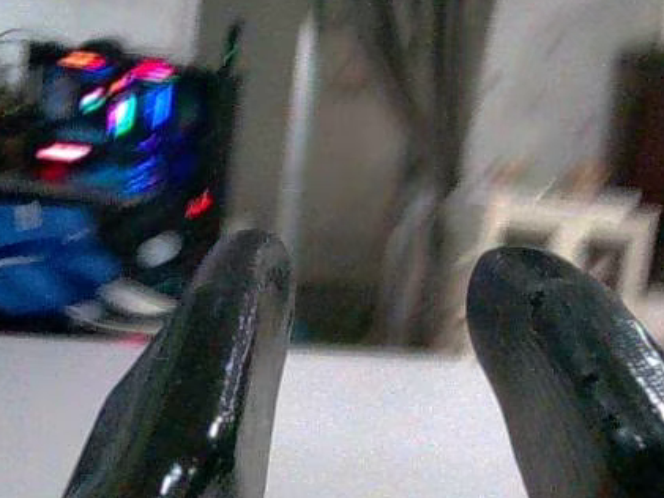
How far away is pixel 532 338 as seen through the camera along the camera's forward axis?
7.7 cm

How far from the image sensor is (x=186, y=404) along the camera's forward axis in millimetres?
61

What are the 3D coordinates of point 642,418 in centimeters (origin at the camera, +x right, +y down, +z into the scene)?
(3.0, 1.6, 6.1)

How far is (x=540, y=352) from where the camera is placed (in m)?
0.075

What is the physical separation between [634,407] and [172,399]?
44 millimetres

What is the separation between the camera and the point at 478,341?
104 millimetres

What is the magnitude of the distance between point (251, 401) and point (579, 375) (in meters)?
0.034

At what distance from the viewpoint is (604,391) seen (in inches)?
2.53

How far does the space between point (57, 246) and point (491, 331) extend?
78.8 cm

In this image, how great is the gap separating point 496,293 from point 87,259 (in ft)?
2.615

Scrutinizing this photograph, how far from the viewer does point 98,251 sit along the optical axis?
82.5 cm

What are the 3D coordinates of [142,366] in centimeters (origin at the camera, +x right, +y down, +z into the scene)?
(-2.0, 1.2, 6.7)

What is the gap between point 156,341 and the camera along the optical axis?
0.232 ft

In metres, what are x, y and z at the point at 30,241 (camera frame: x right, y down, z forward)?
(-0.364, -0.009, 0.771)

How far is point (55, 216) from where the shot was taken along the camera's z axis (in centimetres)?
81.2

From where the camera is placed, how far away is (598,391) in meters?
0.065
